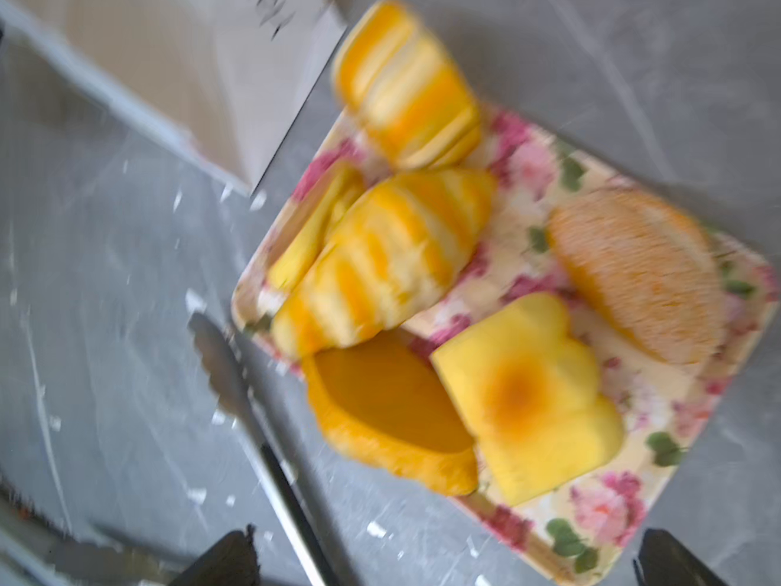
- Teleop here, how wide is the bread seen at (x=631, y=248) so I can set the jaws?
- 68 mm.
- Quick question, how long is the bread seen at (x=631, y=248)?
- 104 mm.
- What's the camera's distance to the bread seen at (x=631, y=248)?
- 208 mm.
